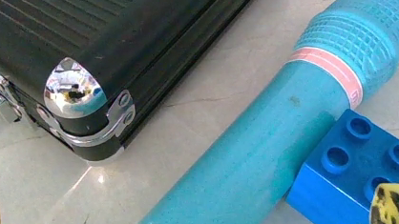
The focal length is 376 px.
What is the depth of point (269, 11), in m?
0.235
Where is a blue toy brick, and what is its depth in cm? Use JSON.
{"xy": [360, 172], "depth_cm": 12.8}
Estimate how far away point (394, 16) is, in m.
0.171
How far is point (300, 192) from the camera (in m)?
0.145
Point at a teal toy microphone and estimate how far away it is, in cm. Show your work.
Location: (277, 128)
Edge pixels: (227, 129), (291, 185)
Size in pixels = √((291 − 227)² + (185 − 129)²) = 85 px
Actual size ≈ 3.2 cm
Depth = focal length × actual size / size in pixels = 376 × 3.2 / 85 = 14.2 cm
